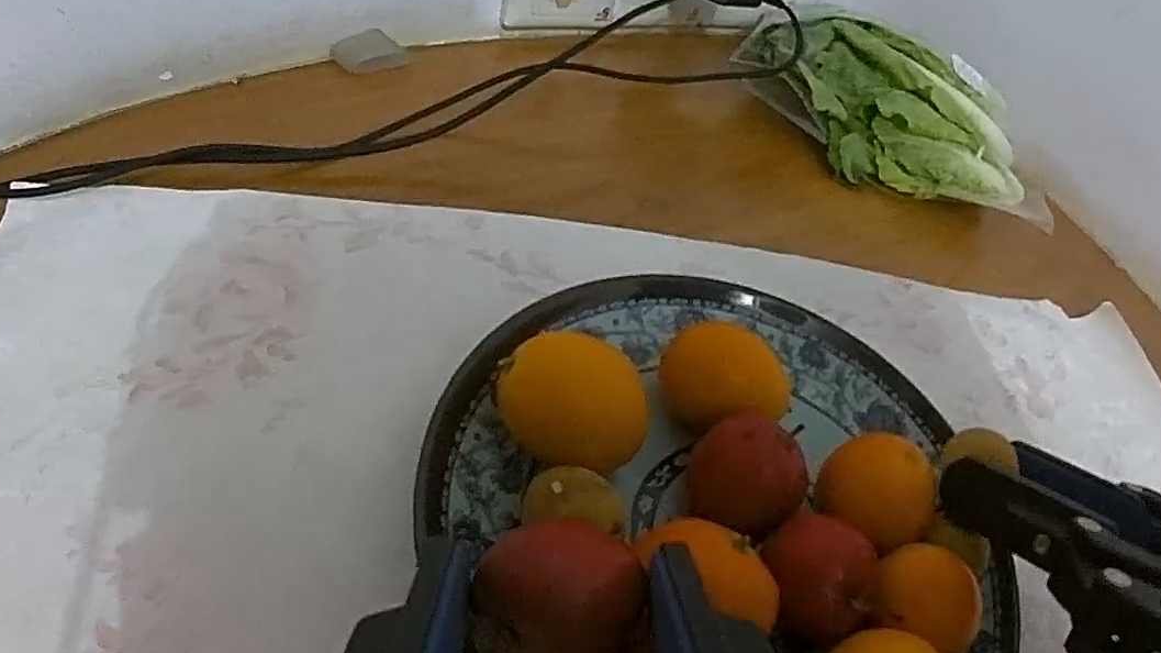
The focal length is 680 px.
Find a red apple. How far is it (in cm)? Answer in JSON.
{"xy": [553, 612], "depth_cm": 10.8}
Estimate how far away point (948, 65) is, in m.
0.38
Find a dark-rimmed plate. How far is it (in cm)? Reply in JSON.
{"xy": [690, 291], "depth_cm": 21.6}
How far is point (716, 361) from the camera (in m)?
0.17
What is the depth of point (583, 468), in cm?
15.3
